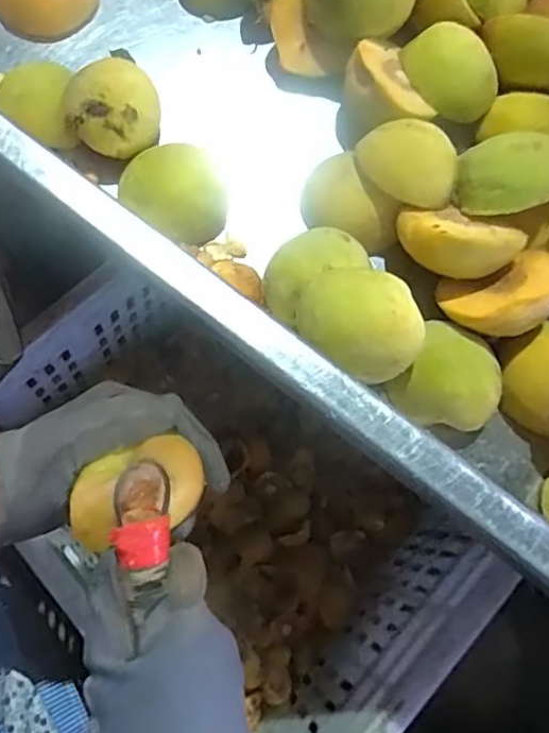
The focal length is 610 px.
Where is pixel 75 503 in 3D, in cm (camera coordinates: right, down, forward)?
(-9.5, 6.3, 29.3)

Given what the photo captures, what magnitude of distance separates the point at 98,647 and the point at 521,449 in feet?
0.74

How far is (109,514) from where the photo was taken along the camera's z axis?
0.30 m

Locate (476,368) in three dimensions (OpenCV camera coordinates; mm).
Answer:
(95, -2, 311)

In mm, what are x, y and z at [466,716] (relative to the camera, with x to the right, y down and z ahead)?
(189, 348, 715)

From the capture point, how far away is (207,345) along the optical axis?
24.86 inches

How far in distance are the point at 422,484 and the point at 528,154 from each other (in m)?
0.18

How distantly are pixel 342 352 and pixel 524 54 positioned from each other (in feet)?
0.72

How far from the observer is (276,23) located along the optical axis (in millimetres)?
355

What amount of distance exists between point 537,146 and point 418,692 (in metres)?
0.34

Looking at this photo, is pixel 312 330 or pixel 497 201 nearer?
pixel 312 330

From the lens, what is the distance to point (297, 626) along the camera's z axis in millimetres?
566

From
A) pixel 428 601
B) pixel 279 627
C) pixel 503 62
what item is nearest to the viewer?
pixel 503 62

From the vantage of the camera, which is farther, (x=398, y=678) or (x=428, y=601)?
(x=428, y=601)

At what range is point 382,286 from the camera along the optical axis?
0.28 meters

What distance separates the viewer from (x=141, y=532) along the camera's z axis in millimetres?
289

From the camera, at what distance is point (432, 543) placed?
0.56 meters

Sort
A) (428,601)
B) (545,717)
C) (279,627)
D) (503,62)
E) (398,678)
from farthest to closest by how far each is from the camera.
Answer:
(545,717) > (279,627) > (428,601) > (398,678) > (503,62)

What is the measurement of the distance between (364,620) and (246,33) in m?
0.46

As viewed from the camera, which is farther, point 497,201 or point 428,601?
point 428,601

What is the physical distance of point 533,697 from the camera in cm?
73.5

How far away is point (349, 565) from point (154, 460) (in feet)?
1.11

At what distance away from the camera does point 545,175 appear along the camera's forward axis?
1.037ft
